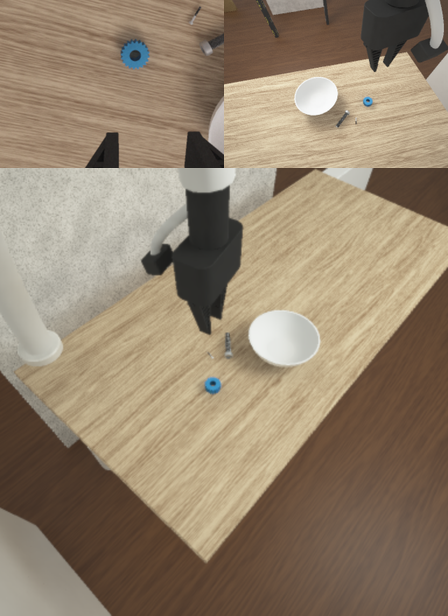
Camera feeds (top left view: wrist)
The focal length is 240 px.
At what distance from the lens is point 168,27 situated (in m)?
0.288

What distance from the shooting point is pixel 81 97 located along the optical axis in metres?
0.322

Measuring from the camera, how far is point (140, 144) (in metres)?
0.347

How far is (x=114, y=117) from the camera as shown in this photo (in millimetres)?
332

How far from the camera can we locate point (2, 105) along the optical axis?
0.328m

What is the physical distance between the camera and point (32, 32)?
293mm

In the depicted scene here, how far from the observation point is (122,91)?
0.318 meters

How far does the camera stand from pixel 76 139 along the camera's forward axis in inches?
13.58

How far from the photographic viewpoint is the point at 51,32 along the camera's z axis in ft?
0.960
